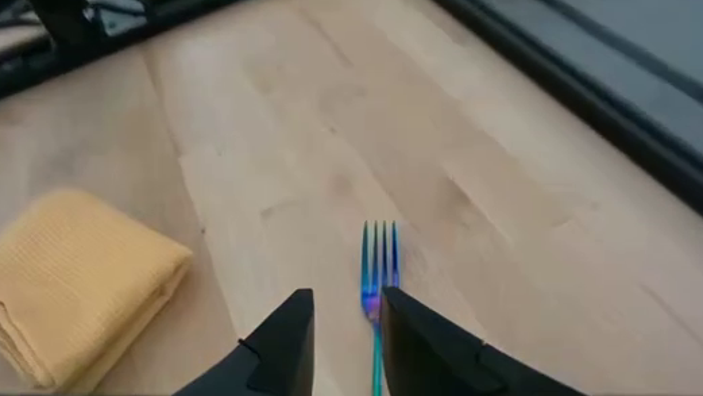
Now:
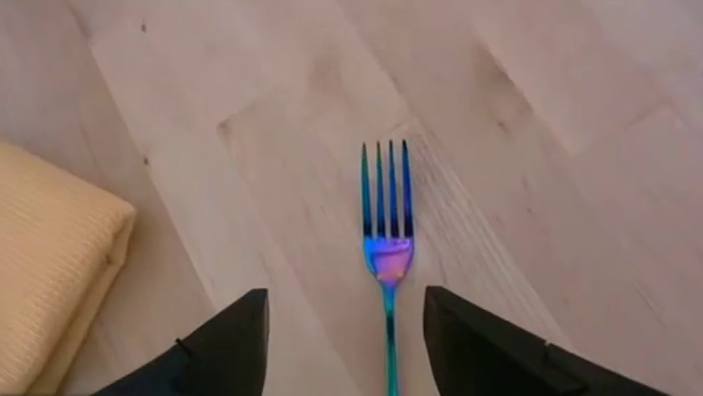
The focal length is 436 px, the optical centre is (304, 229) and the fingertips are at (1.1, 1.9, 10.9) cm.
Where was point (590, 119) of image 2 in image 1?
[522, 225]
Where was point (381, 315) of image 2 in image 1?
[371, 350]
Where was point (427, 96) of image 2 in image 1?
[411, 203]
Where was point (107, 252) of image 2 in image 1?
[164, 281]
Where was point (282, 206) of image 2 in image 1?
[301, 266]
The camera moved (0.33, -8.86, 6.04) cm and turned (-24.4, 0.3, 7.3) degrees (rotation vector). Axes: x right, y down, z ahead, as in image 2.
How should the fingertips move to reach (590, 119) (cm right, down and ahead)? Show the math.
Match in image 1: (522, 225)
Lens distortion: small
Corrected for the turn = (522, 225) rotated by (24.4, -0.3, -7.3) degrees = (529, -6)
Shift in y = -6 − 119 = -125 px
Pixels from centre = -6 − 229 = -235 px
Depth = (focal length × move down − pixels from centre × move ahead) / shift = (436 × (-8.86) − (-235) × 6.04) / (-125) = (-3862.96 − (-1419.4)) / (-125) = -2443.56 / (-125) = 19.5 cm
Right of the camera ≈ 13.0 cm
Down from the camera ≈ -5.0 cm
Offset = (right, down, depth) − fingertips = (13.0, -5.0, 19.5) − (1.1, 1.9, 10.9) = (11.9, -6.9, 8.6) cm
Between the fingers? no
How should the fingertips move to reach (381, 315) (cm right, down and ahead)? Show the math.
Match in image 1: (371, 350)
Lens distortion: small
Corrected for the turn = (371, 350) rotated by (24.4, -0.3, -7.3) degrees = (370, 152)
Shift in y = 152 − 315 = -163 px
Pixels from centre = 152 − 229 = -77 px
Depth = (focal length × move down − pixels from centre × move ahead) / shift = (436 × (-8.86) − (-77) × 6.04) / (-163) = (-3862.96 − (-465.08)) / (-163) = -3397.88 / (-163) = 20.8 cm
Right of the camera = (x − centre x) × depth / focal length = (381 − 304) × 20.8 / 436 = 3.7 cm
Down from the camera = (y − centre y) × depth / focal length = (315 − 229) × 20.8 / 436 = 4.1 cm
Offset = (right, down, depth) − fingertips = (3.7, 4.1, 20.8) − (1.1, 1.9, 10.9) = (2.6, 2.2, 9.9) cm
Between the fingers? no
